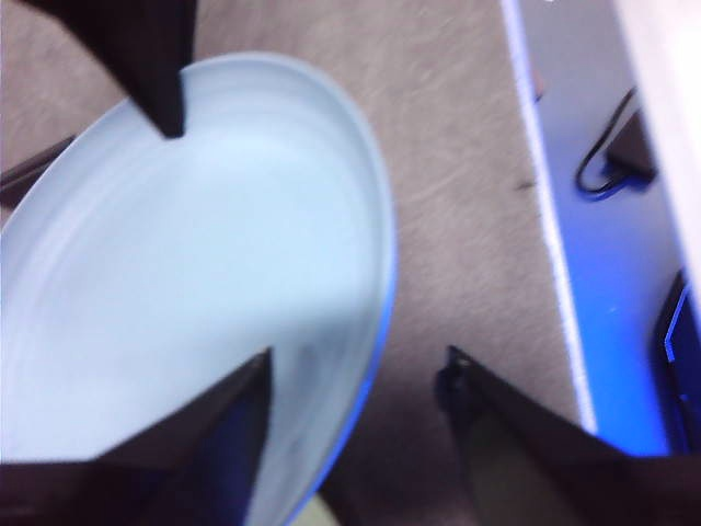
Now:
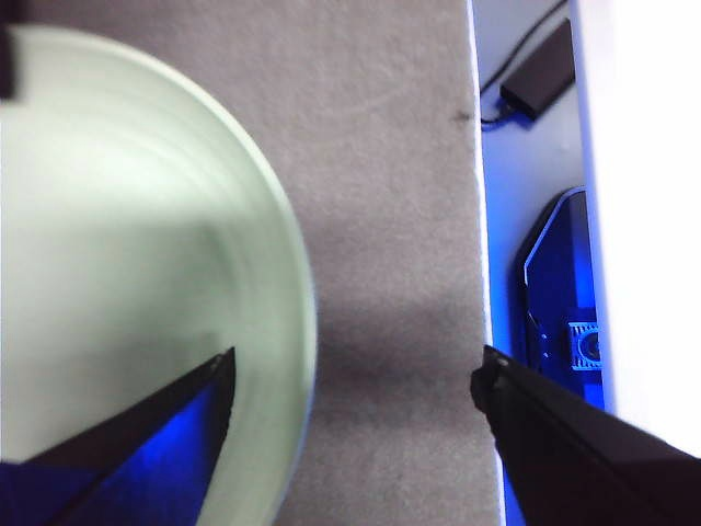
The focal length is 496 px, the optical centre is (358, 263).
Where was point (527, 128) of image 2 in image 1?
[642, 191]
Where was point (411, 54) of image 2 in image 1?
[468, 137]
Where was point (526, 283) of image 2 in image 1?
[670, 359]
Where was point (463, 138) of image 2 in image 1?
[528, 206]
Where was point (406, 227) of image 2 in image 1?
[480, 300]
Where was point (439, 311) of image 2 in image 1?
[524, 386]
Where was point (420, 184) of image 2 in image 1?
[489, 256]
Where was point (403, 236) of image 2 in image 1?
[477, 309]
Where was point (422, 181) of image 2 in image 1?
[491, 253]
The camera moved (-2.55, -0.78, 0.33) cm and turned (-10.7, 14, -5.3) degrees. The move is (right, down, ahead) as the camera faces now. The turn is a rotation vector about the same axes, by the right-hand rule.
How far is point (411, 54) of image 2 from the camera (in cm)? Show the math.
In image 1: (468, 137)
Lens distortion: small
Corrected for the turn = (468, 137) rotated by (10.7, -14, 5.3) degrees = (364, 43)
Shift in x = 364 - 411 = -47 px
Pixels from centre = 364 - 358 = 6 px
Depth = (focal length * move right - pixels from centre * move ahead) / shift = (496 * (-2.55) - 6 * 0.33) / (-47) = (-1264.8 - 1.98) / (-47) = -1266.78 / (-47) = 27.0 cm
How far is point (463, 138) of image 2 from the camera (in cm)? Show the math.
In image 1: (528, 206)
Lens distortion: small
Corrected for the turn = (528, 206) rotated by (10.7, -14, 5.3) degrees = (413, 125)
Shift in x = 413 - 463 = -50 px
Pixels from centre = 413 - 358 = 55 px
Depth = (focal length * move right - pixels from centre * move ahead) / shift = (496 * (-2.55) - 55 * 0.33) / (-50) = (-1264.8 - 18.15) / (-50) = -1282.95 / (-50) = 25.7 cm
